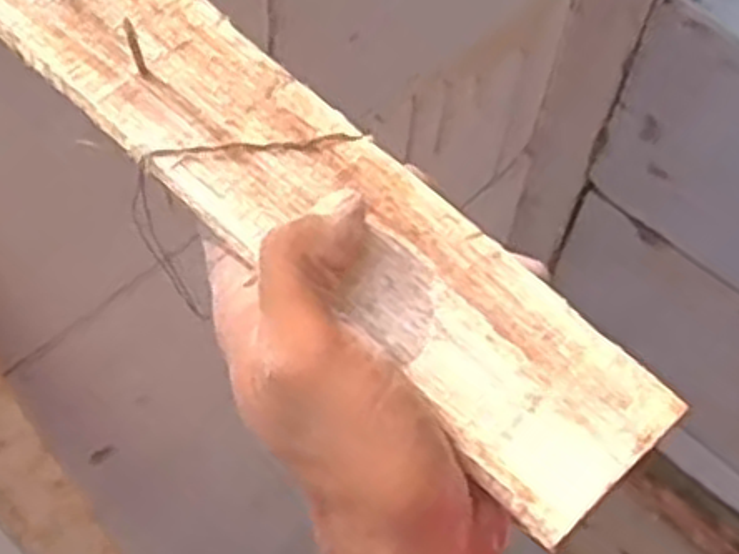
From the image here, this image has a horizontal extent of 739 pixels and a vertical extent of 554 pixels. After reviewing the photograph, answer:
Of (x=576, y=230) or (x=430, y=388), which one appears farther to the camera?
(x=576, y=230)

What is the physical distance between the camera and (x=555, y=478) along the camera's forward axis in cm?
27.5

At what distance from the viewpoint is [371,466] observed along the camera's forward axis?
0.261 m

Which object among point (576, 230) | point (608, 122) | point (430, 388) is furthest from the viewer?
point (576, 230)

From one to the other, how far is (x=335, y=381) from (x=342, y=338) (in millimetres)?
13

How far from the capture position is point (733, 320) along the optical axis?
0.830 metres

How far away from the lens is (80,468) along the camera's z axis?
61.3 centimetres

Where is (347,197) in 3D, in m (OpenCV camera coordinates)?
(-0.007, -0.023, 0.289)

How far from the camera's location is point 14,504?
45.5 cm

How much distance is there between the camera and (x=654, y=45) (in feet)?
2.359

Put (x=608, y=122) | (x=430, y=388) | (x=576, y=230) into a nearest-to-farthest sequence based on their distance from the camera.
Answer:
(x=430, y=388) < (x=608, y=122) < (x=576, y=230)

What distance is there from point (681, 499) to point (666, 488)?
0.052ft

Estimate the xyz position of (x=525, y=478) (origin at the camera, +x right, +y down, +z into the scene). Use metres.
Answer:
(0.039, 0.051, 0.274)

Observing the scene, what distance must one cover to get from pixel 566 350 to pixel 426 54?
0.362 m

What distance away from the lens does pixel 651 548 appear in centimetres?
111.6

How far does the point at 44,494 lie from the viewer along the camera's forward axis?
469 millimetres

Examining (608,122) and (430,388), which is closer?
(430,388)

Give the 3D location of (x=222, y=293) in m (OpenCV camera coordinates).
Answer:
(-0.045, 0.005, 0.306)

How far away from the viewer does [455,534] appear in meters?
0.271

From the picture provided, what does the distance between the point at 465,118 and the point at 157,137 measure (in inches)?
16.58

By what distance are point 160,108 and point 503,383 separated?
5.18 inches

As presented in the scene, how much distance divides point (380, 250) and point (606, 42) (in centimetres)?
50.4
